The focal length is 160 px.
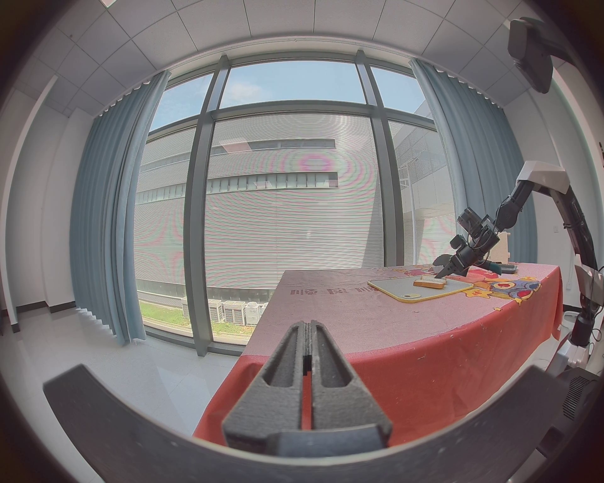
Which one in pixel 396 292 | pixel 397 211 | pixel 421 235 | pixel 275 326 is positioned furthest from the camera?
pixel 421 235

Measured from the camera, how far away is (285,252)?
1167 mm

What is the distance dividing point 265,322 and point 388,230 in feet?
3.614

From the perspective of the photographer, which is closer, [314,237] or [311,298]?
[311,298]

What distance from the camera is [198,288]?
1.077m

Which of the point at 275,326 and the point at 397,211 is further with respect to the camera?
the point at 397,211

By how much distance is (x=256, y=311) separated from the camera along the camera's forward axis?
3.864ft

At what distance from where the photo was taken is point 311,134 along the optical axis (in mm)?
1155

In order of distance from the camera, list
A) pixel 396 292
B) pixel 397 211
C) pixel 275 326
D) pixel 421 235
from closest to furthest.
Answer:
pixel 275 326 → pixel 396 292 → pixel 397 211 → pixel 421 235

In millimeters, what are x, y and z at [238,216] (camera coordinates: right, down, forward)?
(-465, -186, 1170)

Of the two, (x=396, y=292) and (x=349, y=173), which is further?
(x=349, y=173)

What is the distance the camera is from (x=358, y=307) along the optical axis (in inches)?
11.45

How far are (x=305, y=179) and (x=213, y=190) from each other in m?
0.734

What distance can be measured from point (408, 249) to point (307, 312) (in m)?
1.170

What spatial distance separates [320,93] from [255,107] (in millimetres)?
586

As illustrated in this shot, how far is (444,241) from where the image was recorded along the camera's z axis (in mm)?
1118

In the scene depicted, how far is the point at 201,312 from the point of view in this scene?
108.1 cm

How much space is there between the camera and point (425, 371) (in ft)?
0.424

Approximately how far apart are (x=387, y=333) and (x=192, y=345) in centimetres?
162.7

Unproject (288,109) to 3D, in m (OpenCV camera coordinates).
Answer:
(-0.106, -1.081, 1.114)

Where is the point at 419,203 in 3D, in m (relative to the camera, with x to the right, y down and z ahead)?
(0.943, -0.301, 1.117)

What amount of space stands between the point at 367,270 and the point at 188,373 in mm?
1390

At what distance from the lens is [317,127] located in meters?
1.154
